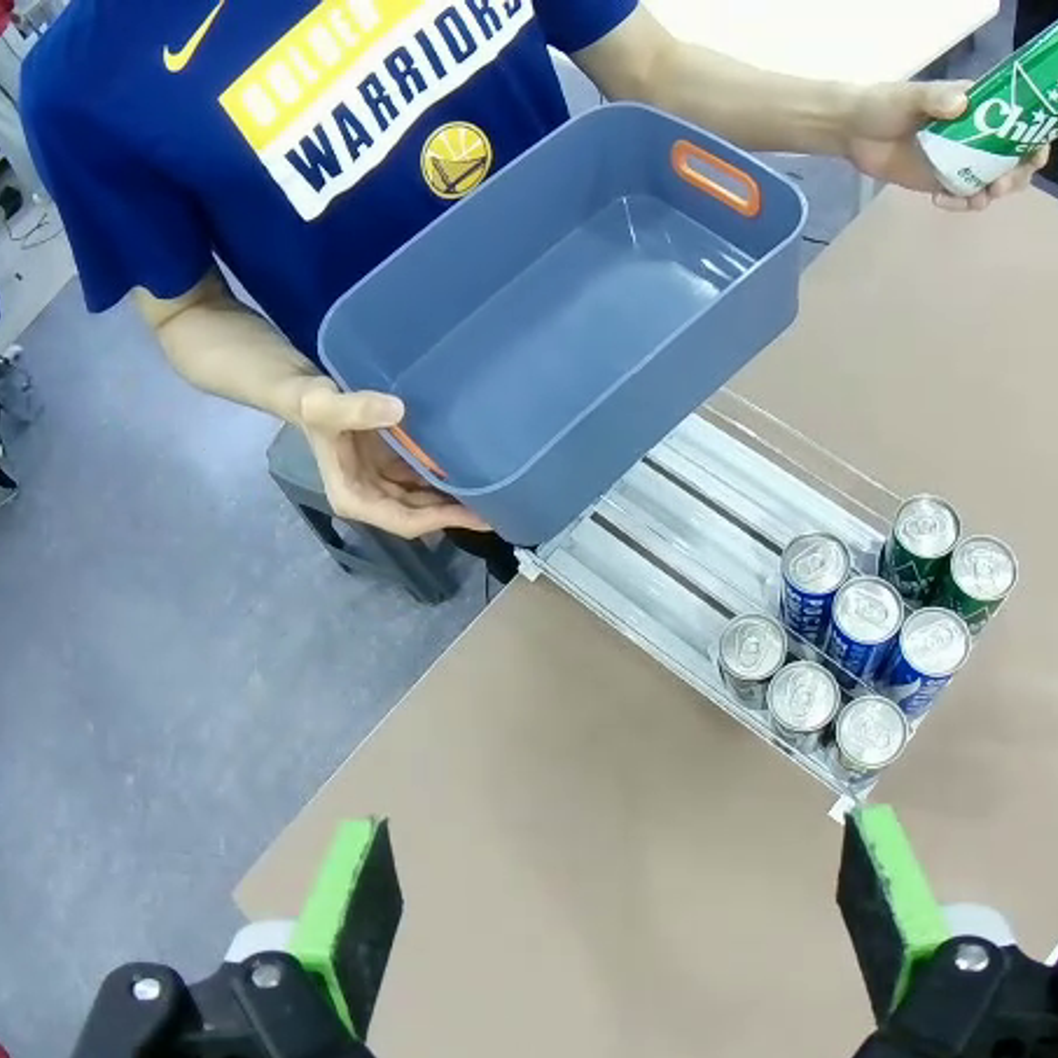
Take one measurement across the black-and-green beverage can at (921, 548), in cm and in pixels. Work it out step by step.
Physical span ≈ 4.8 cm
Opposite edges: (887, 535), (946, 559)
Span in the image = √((946 - 887)² + (559 - 535)²) = 64 px
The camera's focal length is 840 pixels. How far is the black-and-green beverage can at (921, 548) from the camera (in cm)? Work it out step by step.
Depth = focal length × physical span / span in the image = 840 × 4.8 / 64 = 63.0 cm
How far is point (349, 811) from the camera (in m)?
0.74
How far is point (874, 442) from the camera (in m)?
0.79
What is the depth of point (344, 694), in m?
1.75
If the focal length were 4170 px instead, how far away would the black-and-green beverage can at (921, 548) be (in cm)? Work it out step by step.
Depth = focal length × physical span / span in the image = 4170 × 4.8 / 64 = 312.8 cm
